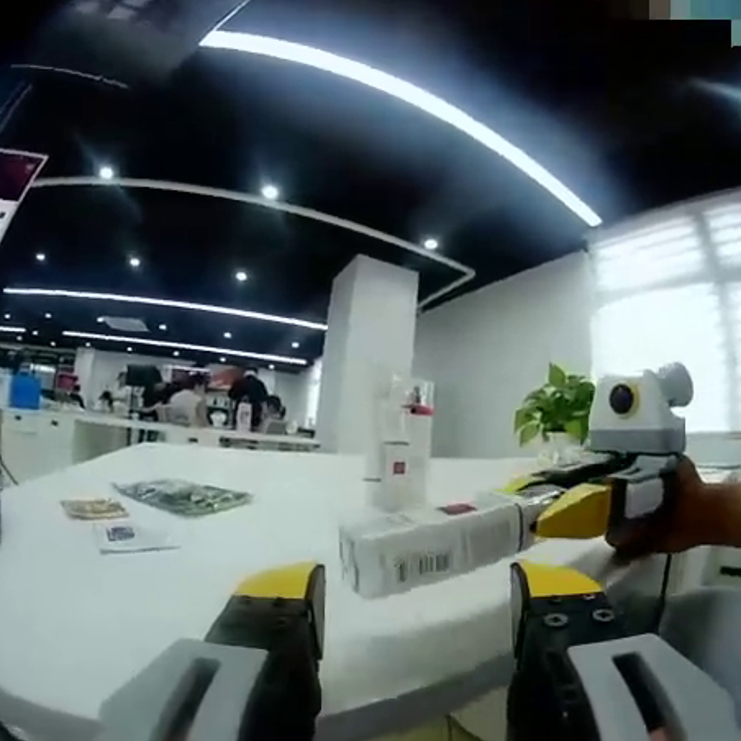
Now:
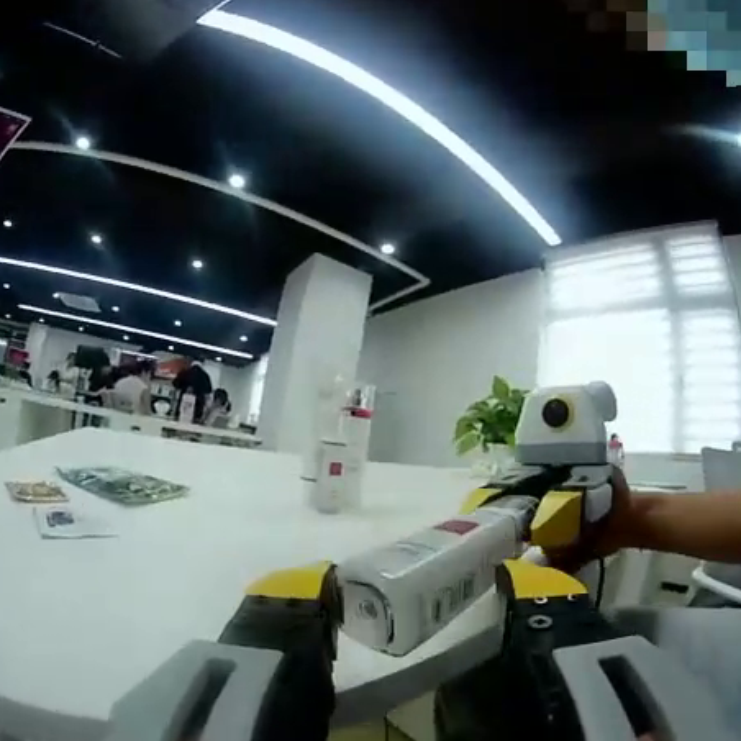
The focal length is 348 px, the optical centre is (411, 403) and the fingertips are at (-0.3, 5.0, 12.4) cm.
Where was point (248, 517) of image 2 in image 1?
[313, 521]
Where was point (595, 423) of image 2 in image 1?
[661, 408]
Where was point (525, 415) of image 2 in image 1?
[595, 402]
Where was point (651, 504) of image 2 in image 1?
[724, 495]
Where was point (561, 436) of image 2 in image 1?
[628, 423]
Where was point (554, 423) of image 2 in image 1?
[621, 410]
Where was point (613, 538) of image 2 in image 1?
[683, 535]
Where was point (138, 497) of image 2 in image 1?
[199, 507]
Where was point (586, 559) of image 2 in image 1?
[643, 555]
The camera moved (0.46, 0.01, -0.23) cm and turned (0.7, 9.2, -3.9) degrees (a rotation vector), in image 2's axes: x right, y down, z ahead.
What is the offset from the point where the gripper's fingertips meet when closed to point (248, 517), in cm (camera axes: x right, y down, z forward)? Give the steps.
Match in image 1: (313, 521)
Lens distortion: too large to triangulate
Depth by eye ~ 28.6 cm
Right of the camera ~ -15.2 cm
Down from the camera ~ 10.6 cm
Offset = (right, down, depth) - fingertips = (-15.2, 10.6, 28.6) - (-0.3, 5.0, 12.4) = (-14.9, 5.6, 16.2) cm
Between the fingers? no
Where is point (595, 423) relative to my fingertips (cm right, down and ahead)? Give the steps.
Match in image 1: (661, 408)
Lens distortion: too large to triangulate
Depth by eye ~ 23.5 cm
Right of the camera ~ 13.8 cm
Down from the camera ~ 1.5 cm
Offset = (right, down, depth) - fingertips = (13.8, 1.5, 23.5) - (-0.3, 5.0, 12.4) = (14.1, -3.5, 11.1) cm
Between the fingers? no
